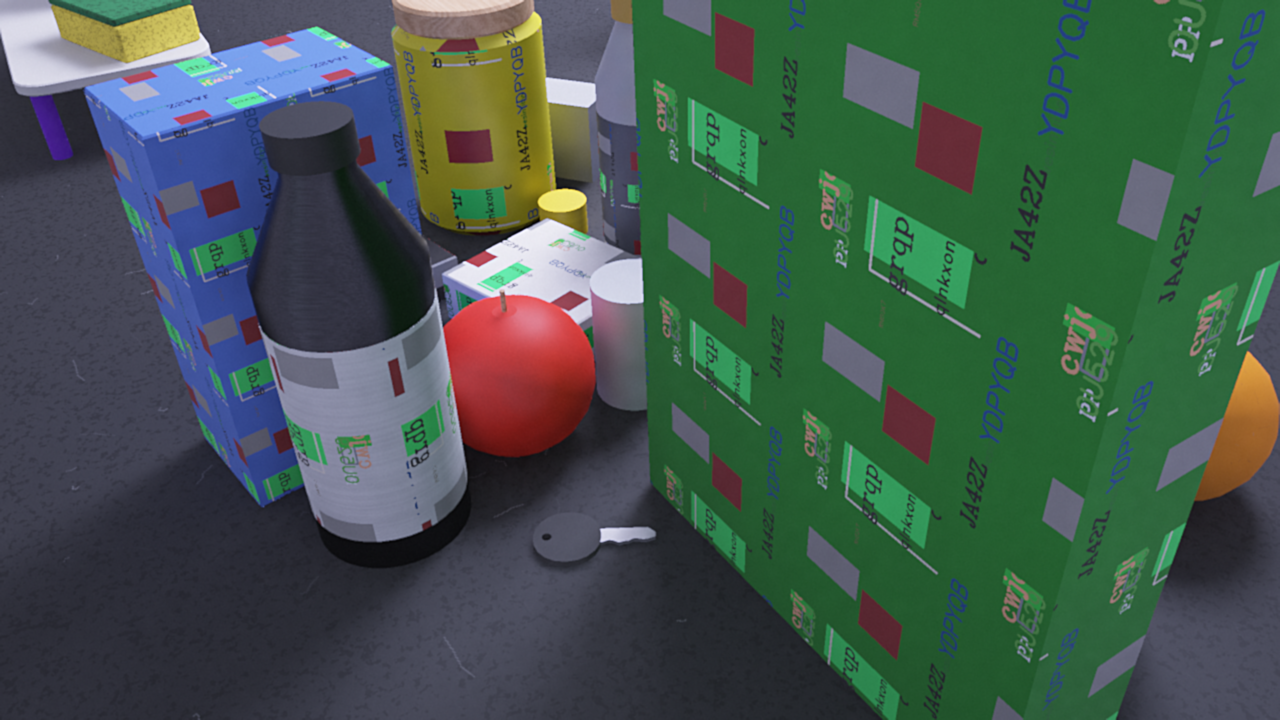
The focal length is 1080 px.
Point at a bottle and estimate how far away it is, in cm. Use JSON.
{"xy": [356, 347], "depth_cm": 36.9}
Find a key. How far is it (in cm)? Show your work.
Position in the image: (579, 538)
Opposite edges: (534, 544), (641, 527)
Size in the image = sqrt((641 - 534)^2 + (544 - 527)^2) = 108 px
Actual size: about 4.4 cm
Distance from the camera = focal length * actual size / size in the image = 1080 * 4.4 / 108 = 44.0 cm
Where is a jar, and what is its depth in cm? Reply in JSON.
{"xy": [475, 111], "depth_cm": 59.6}
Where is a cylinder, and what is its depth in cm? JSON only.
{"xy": [565, 209], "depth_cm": 62.8}
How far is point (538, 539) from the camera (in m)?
0.43
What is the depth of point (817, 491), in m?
0.35
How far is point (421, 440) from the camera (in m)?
0.40
